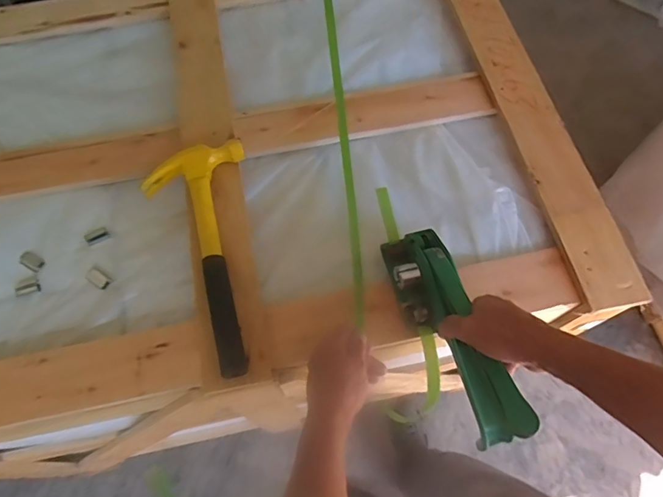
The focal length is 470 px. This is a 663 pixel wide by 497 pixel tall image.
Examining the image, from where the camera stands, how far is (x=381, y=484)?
123.2 centimetres

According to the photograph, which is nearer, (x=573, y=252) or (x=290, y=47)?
(x=573, y=252)

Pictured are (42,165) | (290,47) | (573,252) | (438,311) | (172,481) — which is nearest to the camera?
(438,311)

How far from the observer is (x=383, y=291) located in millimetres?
612

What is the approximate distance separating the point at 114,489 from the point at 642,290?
1.29m

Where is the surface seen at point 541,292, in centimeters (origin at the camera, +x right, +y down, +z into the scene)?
(26.9, 5.6, 60.9)

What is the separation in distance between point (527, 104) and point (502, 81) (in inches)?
2.25

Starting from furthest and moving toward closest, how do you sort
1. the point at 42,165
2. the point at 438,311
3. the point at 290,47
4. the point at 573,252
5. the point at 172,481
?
the point at 172,481, the point at 290,47, the point at 42,165, the point at 573,252, the point at 438,311

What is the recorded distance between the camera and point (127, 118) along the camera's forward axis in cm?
76.7

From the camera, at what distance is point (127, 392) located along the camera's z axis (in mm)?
539

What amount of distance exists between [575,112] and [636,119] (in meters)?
0.32

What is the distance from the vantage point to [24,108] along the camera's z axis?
0.76 meters

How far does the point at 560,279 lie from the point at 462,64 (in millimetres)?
401

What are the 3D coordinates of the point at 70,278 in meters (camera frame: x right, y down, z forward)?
(-0.357, 0.041, 0.629)

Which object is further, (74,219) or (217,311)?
(74,219)

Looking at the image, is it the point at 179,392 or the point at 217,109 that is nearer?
the point at 179,392

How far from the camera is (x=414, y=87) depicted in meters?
0.76

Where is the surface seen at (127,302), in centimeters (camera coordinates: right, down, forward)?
(-27.1, 7.1, 61.4)

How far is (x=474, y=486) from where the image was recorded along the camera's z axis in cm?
77.2

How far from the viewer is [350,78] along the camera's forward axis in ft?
2.48

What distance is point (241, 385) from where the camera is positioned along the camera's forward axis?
0.53m

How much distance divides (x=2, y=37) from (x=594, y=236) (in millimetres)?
1026

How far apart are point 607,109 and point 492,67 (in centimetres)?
161.4
